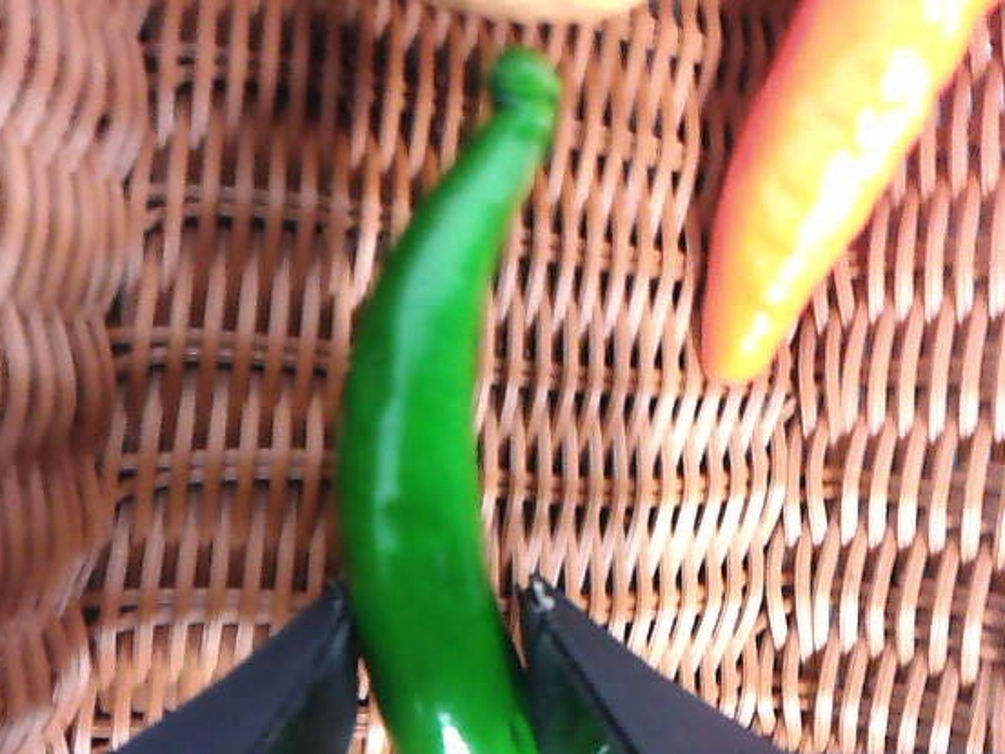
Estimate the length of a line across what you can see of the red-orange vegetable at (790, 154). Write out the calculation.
Actual size ≈ 2.7 cm
Edges: (742, 128), (875, 202)
Size in the image = √((875 - 742)² + (202 - 128)²) = 152 px
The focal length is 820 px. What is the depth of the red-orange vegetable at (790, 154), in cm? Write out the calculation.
Depth = focal length · actual size / size in the image = 820 · 2.7 / 152 = 14.6 cm
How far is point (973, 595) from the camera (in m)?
0.15
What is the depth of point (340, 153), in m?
0.14
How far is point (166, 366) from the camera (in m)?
0.13
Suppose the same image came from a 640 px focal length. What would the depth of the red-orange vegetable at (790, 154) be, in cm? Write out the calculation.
Depth = focal length · actual size / size in the image = 640 · 2.7 / 152 = 11.4 cm
